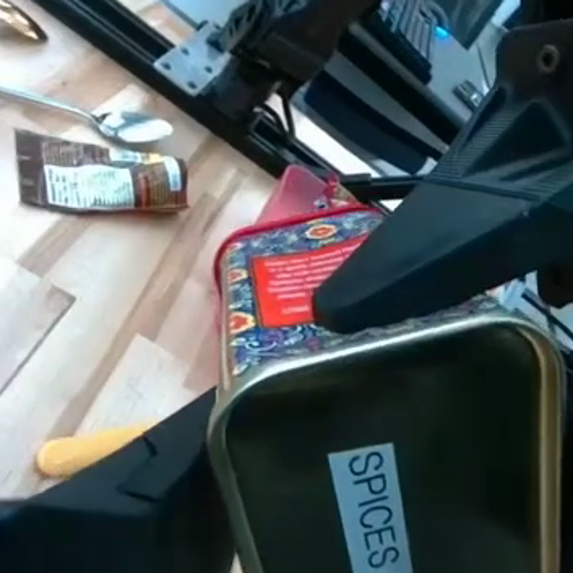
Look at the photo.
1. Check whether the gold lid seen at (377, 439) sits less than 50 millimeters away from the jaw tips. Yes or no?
Yes.
